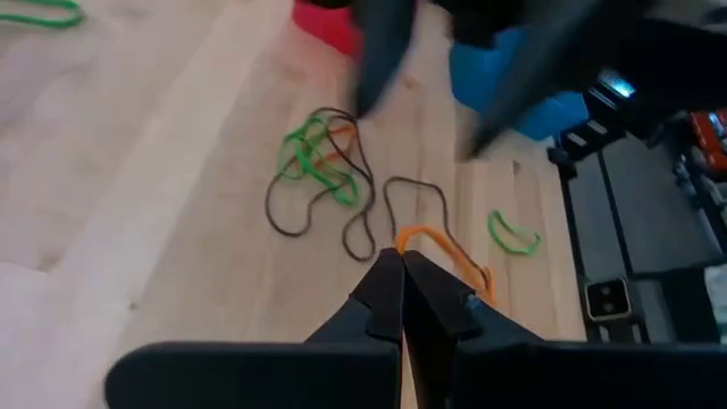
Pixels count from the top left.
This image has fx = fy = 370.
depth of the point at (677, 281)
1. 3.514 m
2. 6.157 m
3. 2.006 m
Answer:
3
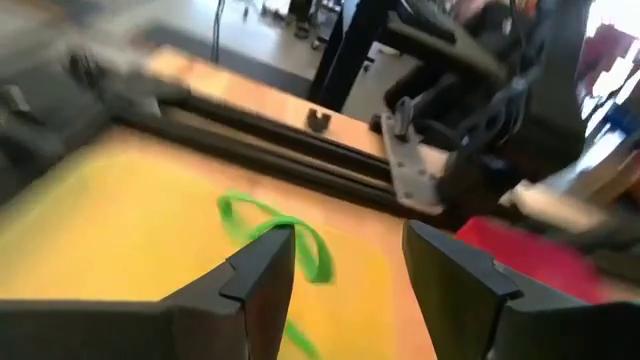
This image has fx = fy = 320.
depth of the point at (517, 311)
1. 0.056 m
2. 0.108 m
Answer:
1
